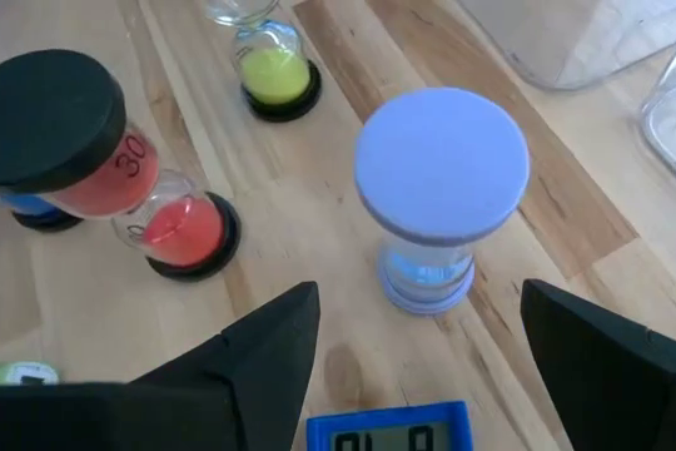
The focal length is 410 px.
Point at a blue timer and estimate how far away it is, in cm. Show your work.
Position in the image: (425, 427)
Opposite edges: (307, 425), (468, 425)
Span in pixels = 468 − 307 = 161 px
Physical span ≈ 6.2 cm
Depth = focal length × physical span ÷ span in pixels = 410 × 6.2 ÷ 161 = 15.8 cm
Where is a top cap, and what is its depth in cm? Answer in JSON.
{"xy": [51, 94], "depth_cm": 11.4}
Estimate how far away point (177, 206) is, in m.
0.17
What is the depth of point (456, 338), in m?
0.18
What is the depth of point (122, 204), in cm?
13.5
